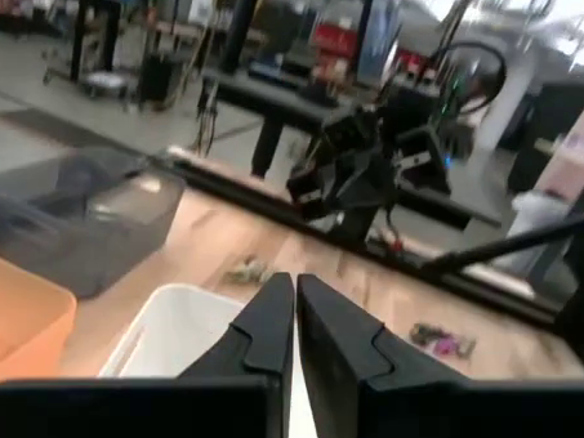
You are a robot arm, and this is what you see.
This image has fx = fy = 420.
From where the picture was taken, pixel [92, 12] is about 13.0 feet away.
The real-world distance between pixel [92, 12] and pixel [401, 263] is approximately 14.6 feet.
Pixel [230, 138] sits 13.1 feet from the camera.
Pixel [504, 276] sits 2.7 feet from the camera.
